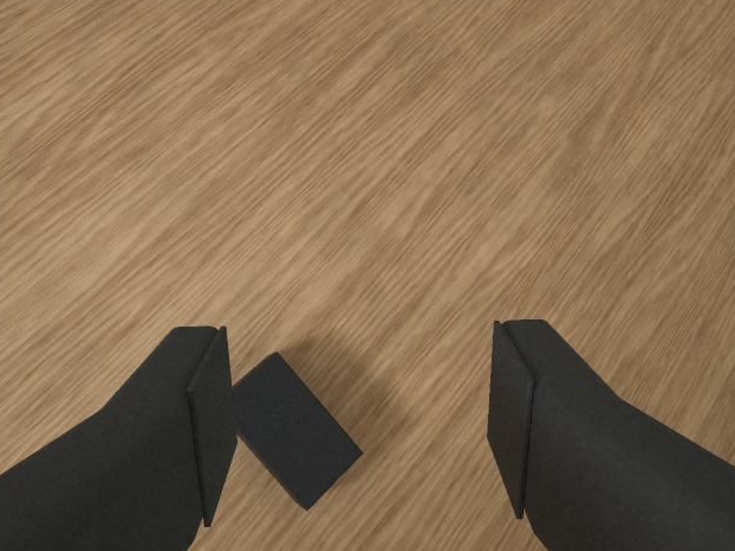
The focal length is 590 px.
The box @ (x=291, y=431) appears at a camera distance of thirty-one centimetres.
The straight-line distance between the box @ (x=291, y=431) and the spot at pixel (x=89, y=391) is eleven centimetres.
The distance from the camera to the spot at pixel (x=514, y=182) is forty-two centimetres.
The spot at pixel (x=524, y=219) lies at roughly forty-two centimetres from the camera.
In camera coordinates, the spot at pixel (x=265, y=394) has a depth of thirty-one centimetres.
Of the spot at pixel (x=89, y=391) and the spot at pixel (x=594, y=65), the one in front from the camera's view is the spot at pixel (x=89, y=391).
